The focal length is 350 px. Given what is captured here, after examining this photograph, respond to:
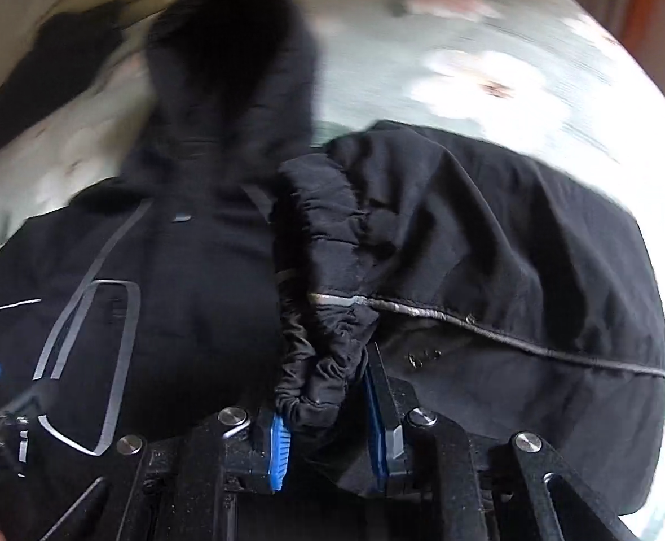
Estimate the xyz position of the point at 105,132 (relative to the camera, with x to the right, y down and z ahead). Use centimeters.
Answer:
(-37.6, -22.7, 45.5)

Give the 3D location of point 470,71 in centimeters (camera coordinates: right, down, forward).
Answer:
(17.6, -25.1, 36.5)

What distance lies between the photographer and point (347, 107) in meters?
0.364

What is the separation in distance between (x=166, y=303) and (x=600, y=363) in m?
0.333

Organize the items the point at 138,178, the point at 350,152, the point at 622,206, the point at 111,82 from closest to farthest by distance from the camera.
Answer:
the point at 350,152
the point at 622,206
the point at 138,178
the point at 111,82

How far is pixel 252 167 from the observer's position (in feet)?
0.997

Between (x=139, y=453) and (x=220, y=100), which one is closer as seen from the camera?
(x=139, y=453)

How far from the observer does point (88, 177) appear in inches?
16.29

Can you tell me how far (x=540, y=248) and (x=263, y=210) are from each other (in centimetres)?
21.8

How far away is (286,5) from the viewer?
29.9 cm

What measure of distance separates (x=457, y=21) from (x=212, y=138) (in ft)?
1.394

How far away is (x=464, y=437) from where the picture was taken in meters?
0.069

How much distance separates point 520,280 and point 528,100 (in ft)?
0.940

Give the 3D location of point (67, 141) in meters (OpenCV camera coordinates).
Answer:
(-0.501, -0.241, 0.485)

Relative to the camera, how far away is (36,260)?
1.059 feet

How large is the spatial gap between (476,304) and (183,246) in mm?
248

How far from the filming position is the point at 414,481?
6.6 centimetres

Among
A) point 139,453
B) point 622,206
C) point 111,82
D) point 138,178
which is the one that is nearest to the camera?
point 139,453

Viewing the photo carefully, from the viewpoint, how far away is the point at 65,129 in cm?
51.3

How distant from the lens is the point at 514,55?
0.372 m

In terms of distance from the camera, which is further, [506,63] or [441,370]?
[506,63]

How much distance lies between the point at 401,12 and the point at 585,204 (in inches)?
17.64

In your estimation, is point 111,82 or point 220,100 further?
point 111,82
